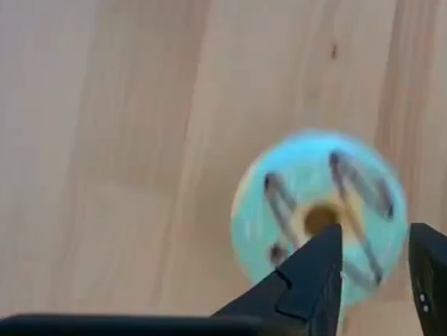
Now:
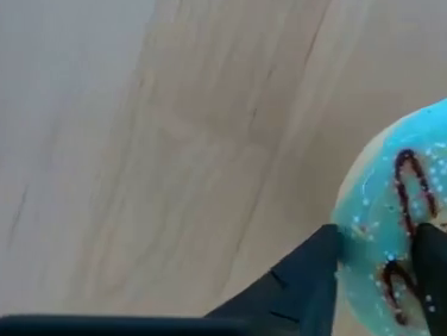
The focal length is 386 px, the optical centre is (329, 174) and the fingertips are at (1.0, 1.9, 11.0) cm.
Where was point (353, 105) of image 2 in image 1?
[224, 150]
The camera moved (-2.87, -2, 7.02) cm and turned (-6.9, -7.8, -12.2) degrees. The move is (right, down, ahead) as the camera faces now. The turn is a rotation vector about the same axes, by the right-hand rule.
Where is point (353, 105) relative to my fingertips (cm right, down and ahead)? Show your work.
Match in image 1: (224, 150)
Lens distortion: small
Without the rotation = (224, 150) rotated by (6.9, 7.8, 12.2) degrees = (289, 88)
Disparity in x = 289 - 353 = -64 px
Pixels from centre = 289 - 329 = -40 px
Depth = (focal length · move right - pixels from centre · move ahead) / disparity = (386 · (-2.87) - (-40) · 7.02) / (-64) = (-1107.82 - (-280.8)) / (-64) = -827.02 / (-64) = 12.9 cm
Right of the camera = (x - centre x) · depth / focal length = (353 - 329) · 12.9 / 386 = 0.8 cm
Down from the camera = (y - centre y) · depth / focal length = (105 - 174) · 12.9 / 386 = -2.3 cm
From the fingertips = (right, down, depth) - fingertips = (0.8, -2.3, 12.9) - (1.0, 1.9, 11.0) = (-0.2, -4.2, 1.9) cm
Would the fingertips close on that exact spot? no
